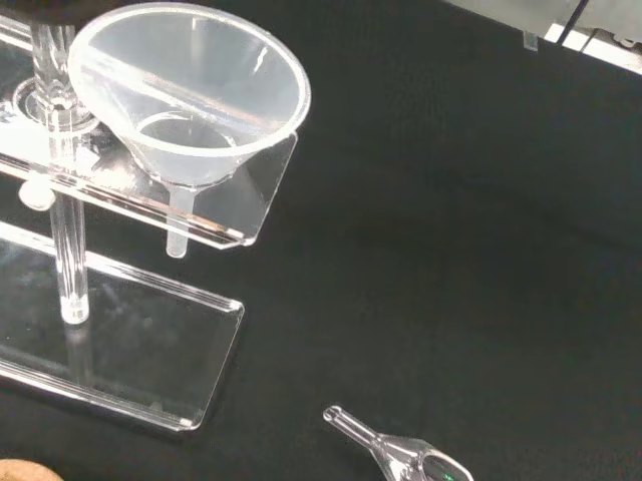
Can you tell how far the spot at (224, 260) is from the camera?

about 46.1 cm

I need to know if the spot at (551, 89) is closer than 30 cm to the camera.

no

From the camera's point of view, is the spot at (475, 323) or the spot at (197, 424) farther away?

the spot at (475, 323)

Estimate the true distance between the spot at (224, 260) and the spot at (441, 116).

about 30.9 cm

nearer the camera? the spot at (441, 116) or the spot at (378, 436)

the spot at (378, 436)

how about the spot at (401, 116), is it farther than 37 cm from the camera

yes

